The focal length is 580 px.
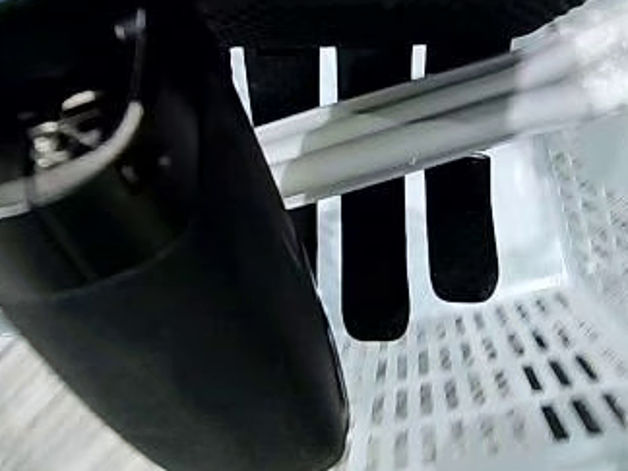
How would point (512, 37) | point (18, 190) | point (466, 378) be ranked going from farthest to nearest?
point (466, 378) → point (512, 37) → point (18, 190)

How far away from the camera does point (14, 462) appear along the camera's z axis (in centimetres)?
84.0

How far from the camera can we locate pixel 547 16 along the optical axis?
0.078 metres

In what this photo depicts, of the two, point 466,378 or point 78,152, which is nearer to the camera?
point 78,152

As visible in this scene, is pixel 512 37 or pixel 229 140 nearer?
pixel 229 140

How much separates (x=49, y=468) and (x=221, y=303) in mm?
887

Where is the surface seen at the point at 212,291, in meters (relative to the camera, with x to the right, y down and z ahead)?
(-0.011, 0.006, 0.061)

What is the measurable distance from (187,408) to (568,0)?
0.069 m

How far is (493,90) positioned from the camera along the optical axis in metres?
0.096

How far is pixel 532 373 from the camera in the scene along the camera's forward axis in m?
0.326

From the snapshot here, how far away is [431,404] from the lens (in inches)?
13.45

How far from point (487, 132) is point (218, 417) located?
6.2 cm

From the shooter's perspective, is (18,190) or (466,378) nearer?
(18,190)

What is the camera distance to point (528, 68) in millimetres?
99

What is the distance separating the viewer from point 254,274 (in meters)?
0.065

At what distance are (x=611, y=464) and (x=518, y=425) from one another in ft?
0.194

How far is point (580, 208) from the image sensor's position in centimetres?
39.7

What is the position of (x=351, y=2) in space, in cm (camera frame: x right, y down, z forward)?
(0.5, -2.7, 6.8)

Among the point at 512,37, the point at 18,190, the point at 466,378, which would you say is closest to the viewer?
the point at 18,190

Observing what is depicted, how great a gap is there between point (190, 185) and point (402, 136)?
0.174 feet

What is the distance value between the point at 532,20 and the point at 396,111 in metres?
0.026

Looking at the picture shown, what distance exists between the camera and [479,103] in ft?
0.315

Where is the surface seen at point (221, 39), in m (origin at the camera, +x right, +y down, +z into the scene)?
(-0.011, -0.025, 0.073)
